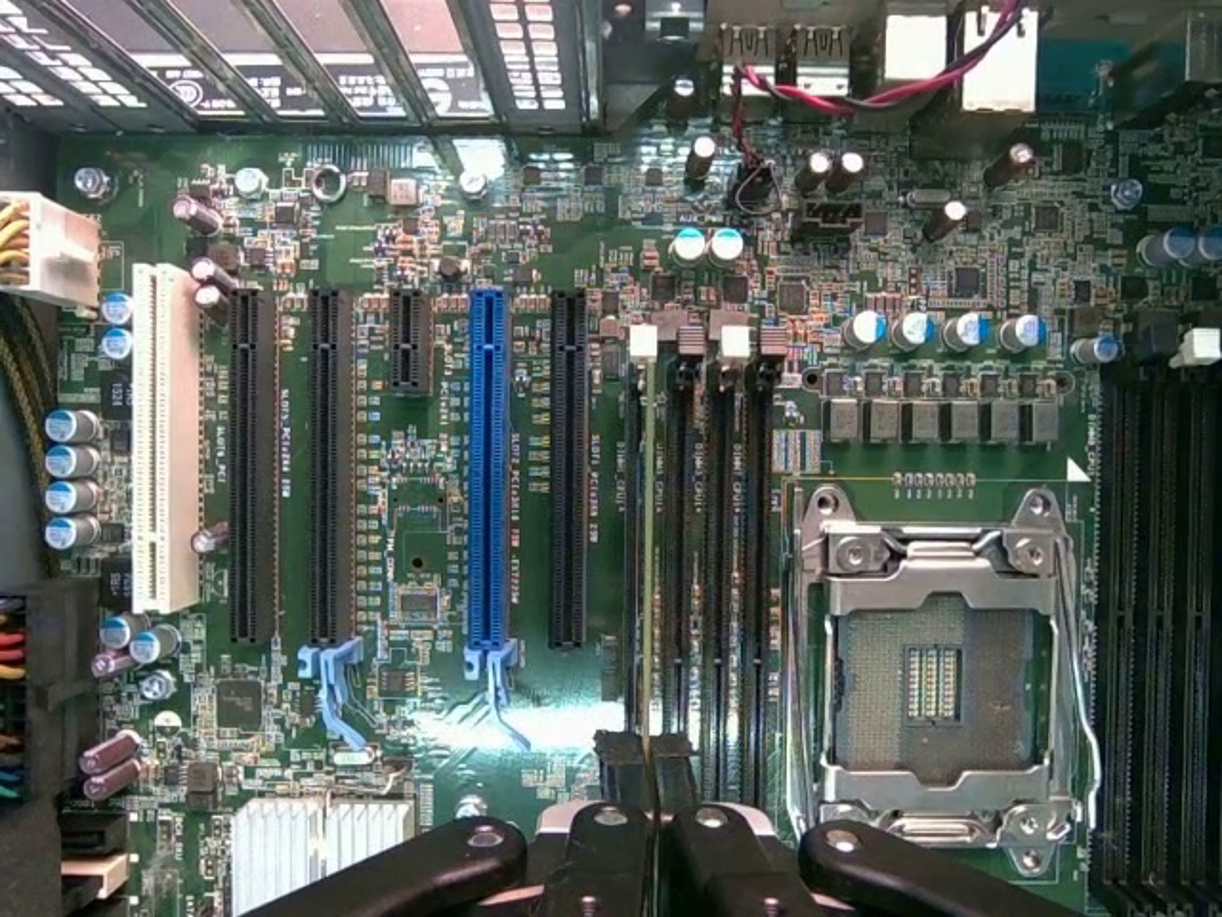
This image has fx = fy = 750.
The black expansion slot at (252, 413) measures 1 cm across.
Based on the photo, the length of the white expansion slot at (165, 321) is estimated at 9 cm.
